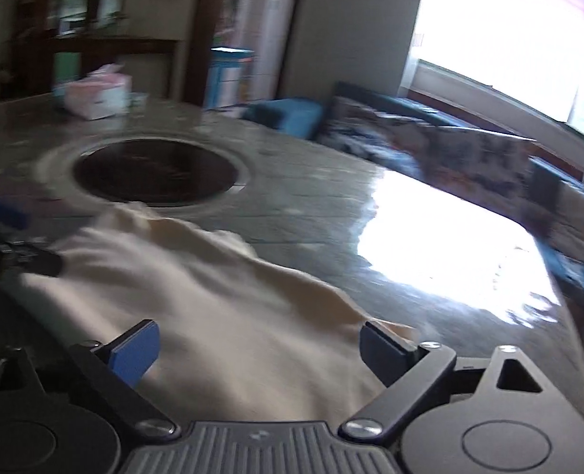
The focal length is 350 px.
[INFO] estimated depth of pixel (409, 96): 220.3 cm
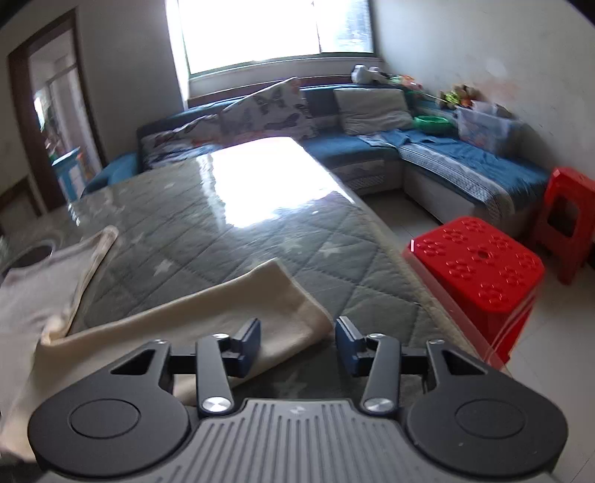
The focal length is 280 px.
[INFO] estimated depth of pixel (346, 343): 11.6 cm
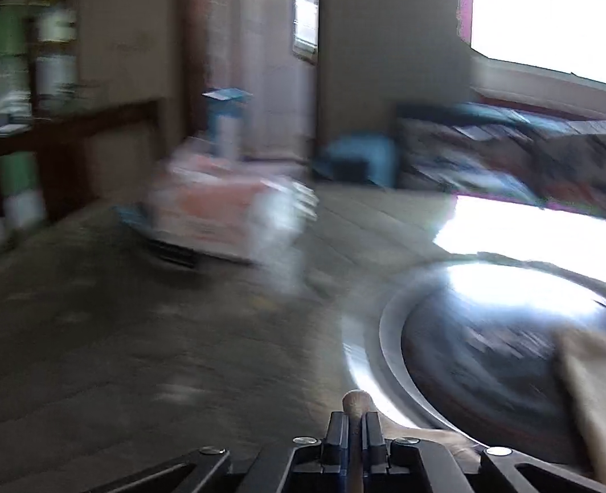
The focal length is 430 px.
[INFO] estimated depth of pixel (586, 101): 218.5 cm
